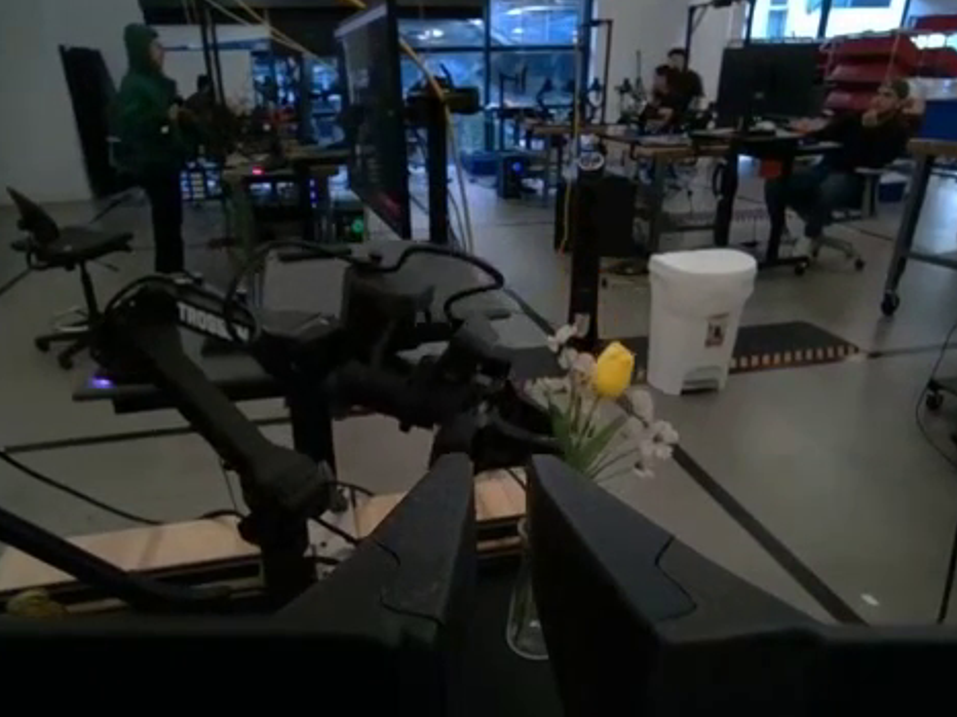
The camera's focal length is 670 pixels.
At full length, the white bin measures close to 2.0 feet.
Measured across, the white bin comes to 1.2 feet.
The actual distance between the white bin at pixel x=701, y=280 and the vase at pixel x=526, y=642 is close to 8.0 feet.
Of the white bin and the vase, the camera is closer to the vase.
